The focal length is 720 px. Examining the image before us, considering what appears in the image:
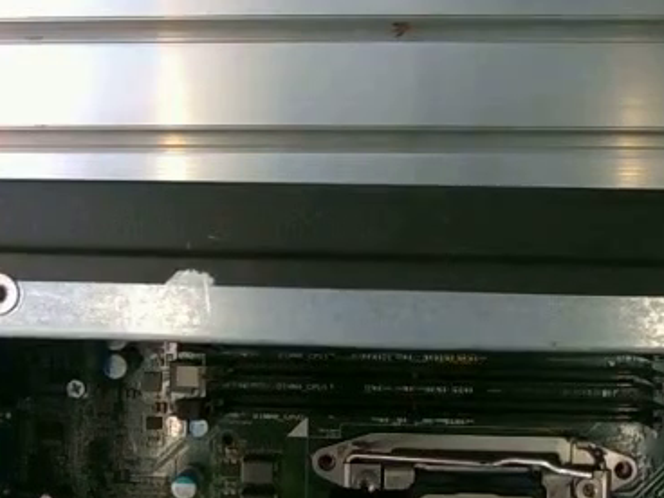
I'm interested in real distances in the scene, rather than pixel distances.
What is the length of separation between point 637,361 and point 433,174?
0.305 ft

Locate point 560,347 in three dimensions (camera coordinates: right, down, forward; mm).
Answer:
(26, 11, 82)

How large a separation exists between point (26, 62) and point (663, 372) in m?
0.244

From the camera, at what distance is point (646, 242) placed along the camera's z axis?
80 mm

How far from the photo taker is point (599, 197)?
0.081 m

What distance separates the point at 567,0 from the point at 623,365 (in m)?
0.130

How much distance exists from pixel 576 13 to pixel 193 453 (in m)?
0.204

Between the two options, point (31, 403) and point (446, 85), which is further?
point (446, 85)

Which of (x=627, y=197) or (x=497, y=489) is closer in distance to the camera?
(x=627, y=197)

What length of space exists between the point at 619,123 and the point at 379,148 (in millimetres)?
86

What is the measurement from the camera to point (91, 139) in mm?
262

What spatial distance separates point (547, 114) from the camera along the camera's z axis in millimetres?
255

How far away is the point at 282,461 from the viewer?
0.765 ft

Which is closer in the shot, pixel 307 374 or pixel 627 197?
pixel 627 197

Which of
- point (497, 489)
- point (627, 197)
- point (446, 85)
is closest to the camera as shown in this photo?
point (627, 197)

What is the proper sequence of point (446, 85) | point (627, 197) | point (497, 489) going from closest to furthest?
point (627, 197) < point (497, 489) < point (446, 85)

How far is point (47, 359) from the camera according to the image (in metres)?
0.238

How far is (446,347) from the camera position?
3.24 inches

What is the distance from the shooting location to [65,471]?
236 millimetres

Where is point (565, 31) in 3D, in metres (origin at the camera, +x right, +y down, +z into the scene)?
(0.084, -0.078, 0.256)

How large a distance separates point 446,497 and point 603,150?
5.21 inches

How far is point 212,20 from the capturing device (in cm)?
26.0

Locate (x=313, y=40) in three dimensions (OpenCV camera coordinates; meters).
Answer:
(-0.007, -0.076, 0.261)
